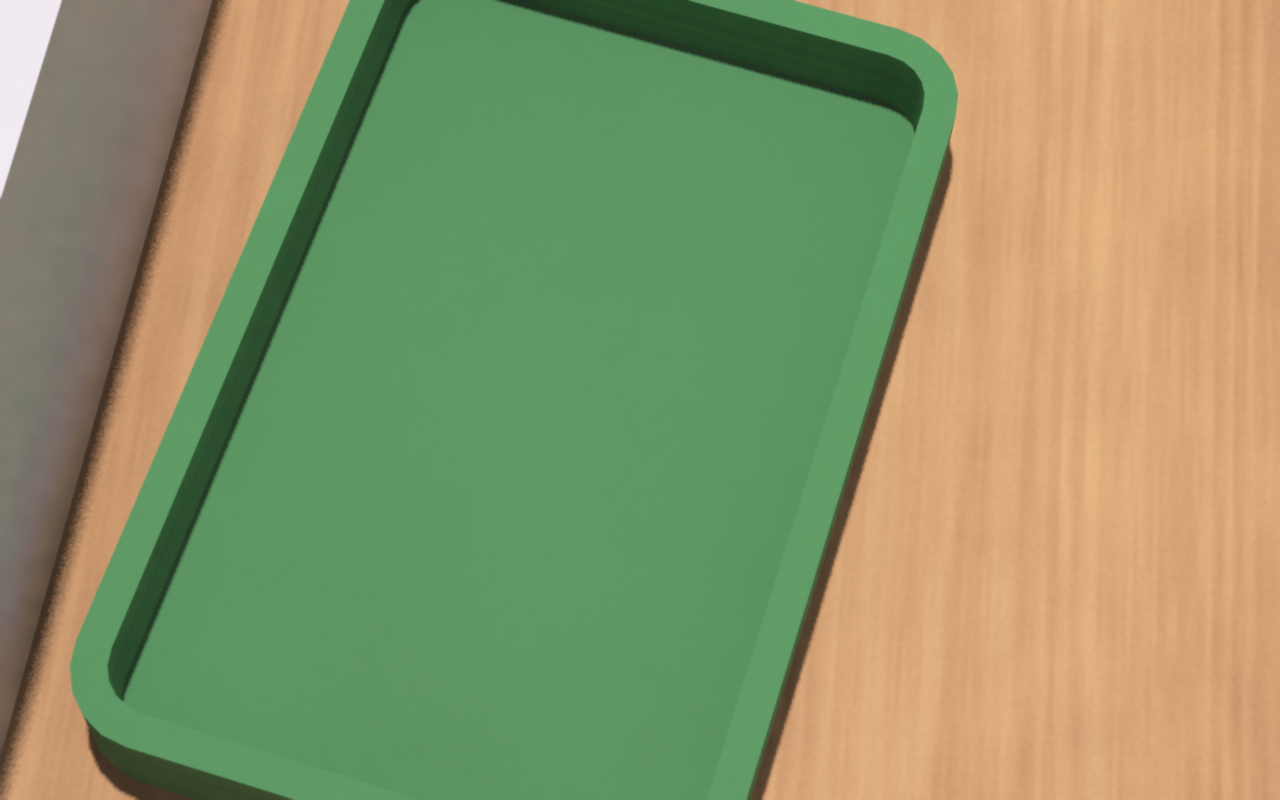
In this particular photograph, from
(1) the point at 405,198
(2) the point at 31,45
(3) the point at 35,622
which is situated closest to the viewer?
(2) the point at 31,45

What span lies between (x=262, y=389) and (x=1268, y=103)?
17.5 cm

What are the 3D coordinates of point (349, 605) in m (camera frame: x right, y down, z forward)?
(-0.044, 0.031, 0.419)

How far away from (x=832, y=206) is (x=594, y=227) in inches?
1.54

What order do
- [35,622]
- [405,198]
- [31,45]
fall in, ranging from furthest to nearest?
[405,198], [35,622], [31,45]

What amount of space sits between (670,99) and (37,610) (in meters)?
0.133

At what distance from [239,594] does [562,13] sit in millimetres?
116

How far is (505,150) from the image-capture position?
0.454m

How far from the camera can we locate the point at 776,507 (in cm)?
42.7

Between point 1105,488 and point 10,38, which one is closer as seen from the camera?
point 10,38

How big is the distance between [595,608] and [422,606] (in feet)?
0.086

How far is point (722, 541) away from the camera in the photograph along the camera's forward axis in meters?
0.425

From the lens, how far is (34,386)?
1.302ft

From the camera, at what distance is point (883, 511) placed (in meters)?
0.431

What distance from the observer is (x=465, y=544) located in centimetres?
42.3

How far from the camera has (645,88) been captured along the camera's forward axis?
1.508 feet

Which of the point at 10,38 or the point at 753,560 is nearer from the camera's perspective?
the point at 10,38

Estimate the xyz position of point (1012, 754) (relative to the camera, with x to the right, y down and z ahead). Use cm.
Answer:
(5.6, 5.3, 41.4)

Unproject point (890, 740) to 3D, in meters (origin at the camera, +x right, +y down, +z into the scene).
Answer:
(0.038, 0.051, 0.415)

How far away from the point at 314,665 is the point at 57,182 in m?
0.082

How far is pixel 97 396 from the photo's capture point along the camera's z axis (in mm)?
434

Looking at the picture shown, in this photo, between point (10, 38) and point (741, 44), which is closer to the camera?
point (10, 38)

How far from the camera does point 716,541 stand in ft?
1.393
